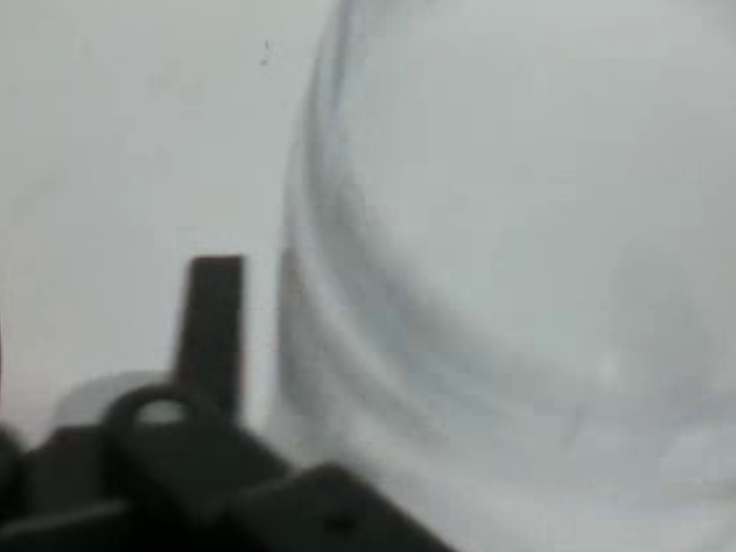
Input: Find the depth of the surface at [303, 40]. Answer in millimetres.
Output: Roughly 378 millimetres
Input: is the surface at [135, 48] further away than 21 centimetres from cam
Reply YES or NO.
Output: YES
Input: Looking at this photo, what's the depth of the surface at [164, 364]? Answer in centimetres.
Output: Roughly 33.3 centimetres
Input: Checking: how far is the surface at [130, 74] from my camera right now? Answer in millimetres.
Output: Roughly 368 millimetres
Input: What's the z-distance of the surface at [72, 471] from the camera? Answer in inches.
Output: Roughly 5.6 inches
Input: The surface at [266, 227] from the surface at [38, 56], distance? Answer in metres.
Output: Roughly 0.070 metres
